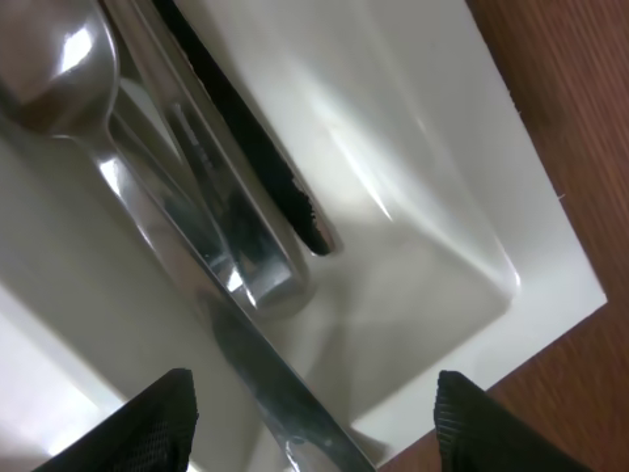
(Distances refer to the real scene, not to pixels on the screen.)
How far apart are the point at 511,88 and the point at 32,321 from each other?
0.16 metres

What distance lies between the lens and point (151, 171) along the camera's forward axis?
0.12 metres

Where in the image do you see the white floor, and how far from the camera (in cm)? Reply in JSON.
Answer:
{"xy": [444, 171], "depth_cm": 13.2}

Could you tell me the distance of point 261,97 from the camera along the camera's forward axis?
13.1 centimetres

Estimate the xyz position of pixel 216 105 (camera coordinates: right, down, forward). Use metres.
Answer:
(-0.030, -0.040, 0.129)

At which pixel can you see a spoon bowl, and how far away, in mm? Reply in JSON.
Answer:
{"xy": [53, 66], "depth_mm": 98}

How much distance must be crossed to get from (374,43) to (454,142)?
1.45 inches

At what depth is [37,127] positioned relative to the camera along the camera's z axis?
103 millimetres

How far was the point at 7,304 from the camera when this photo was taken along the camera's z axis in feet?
0.30

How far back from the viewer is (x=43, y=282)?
98mm

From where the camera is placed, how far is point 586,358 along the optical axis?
0.19 m

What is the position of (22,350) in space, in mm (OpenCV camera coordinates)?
(-97, 38, 139)

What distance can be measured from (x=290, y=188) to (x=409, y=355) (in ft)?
0.21

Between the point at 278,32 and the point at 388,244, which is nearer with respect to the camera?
the point at 278,32

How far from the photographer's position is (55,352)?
9.5 cm

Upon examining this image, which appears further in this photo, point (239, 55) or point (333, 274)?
point (333, 274)

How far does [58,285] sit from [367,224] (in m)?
0.10

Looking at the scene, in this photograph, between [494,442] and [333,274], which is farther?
[333,274]

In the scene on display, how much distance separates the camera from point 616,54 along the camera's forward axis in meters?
0.15

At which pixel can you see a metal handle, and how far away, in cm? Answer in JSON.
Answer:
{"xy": [288, 407], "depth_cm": 11.4}
